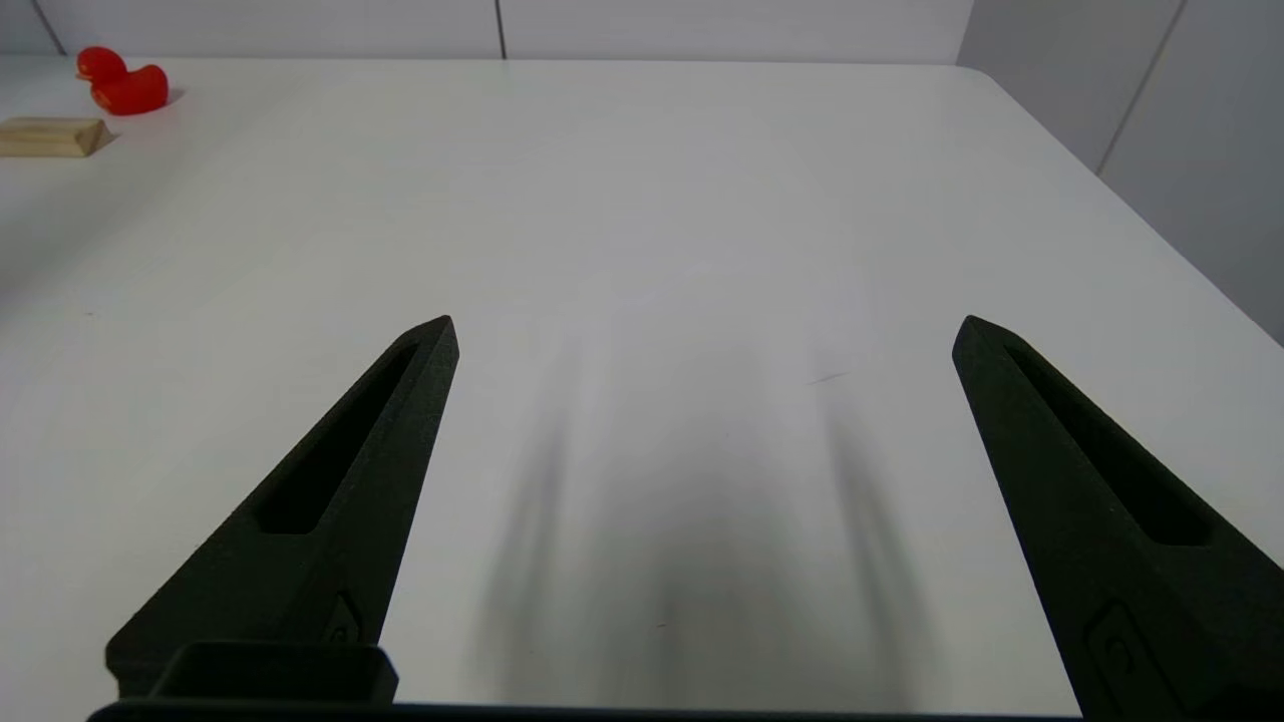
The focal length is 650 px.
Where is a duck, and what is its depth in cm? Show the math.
Pixel: (120, 83)
Edges: (109, 114), (127, 66)
Size in pixels = sqrt((127 - 109)^2 + (114 - 66)^2) = 51 px
Actual size: about 3.6 cm
Depth = focal length * actual size / size in pixels = 650 * 3.6 / 51 = 45.9 cm
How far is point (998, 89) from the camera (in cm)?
51.8
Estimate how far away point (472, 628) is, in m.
0.206
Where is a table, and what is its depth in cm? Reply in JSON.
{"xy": [643, 200], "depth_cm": 38.9}
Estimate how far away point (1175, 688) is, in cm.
7.8
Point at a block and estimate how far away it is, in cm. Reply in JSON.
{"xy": [50, 135], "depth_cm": 40.7}
